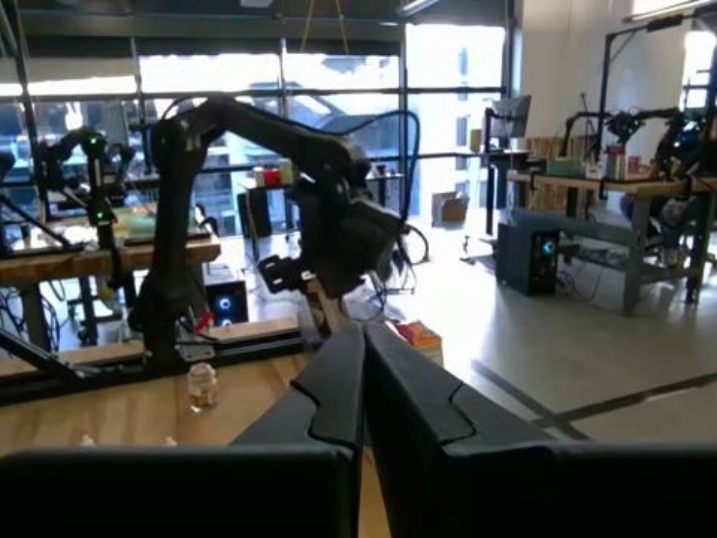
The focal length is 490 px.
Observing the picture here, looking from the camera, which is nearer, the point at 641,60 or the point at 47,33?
the point at 47,33

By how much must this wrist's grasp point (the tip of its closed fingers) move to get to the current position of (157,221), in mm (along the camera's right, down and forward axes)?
(-307, -89, 607)

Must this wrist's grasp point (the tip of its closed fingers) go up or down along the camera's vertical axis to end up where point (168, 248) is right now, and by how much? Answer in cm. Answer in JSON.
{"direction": "up", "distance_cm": 4.9}

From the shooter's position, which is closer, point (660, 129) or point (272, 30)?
point (660, 129)

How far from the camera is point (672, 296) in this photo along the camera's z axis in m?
3.567

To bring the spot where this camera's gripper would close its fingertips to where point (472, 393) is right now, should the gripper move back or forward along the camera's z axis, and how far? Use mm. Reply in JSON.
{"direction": "back", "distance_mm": 35}

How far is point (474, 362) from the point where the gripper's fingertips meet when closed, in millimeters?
2635

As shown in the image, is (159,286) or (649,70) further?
(649,70)

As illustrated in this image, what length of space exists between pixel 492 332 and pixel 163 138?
2641mm

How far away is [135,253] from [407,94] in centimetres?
349.5

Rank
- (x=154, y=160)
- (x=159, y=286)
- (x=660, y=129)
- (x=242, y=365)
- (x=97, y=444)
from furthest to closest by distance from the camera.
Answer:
(x=660, y=129)
(x=242, y=365)
(x=159, y=286)
(x=154, y=160)
(x=97, y=444)

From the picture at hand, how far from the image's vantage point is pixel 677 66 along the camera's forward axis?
3701mm

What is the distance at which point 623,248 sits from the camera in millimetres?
3449

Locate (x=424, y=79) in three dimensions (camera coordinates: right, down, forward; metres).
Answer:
(0.611, -1.757, 4.566)

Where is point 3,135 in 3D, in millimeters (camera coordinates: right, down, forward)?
(-2527, -952, 3269)

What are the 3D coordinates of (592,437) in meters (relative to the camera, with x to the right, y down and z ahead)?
(0.923, 0.667, 1.985)

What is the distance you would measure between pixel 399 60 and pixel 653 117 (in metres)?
2.099

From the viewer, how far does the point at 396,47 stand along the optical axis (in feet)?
14.235

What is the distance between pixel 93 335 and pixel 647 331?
3096 millimetres

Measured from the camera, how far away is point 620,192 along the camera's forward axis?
3.054 meters

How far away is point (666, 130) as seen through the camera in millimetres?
3257

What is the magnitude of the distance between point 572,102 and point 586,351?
2.076 m

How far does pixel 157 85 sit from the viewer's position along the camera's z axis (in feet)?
12.151

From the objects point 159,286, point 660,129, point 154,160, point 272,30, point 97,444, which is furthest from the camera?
point 272,30

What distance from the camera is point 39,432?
2.078ft

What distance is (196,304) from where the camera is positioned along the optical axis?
0.839 metres

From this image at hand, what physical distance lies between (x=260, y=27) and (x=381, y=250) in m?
3.881
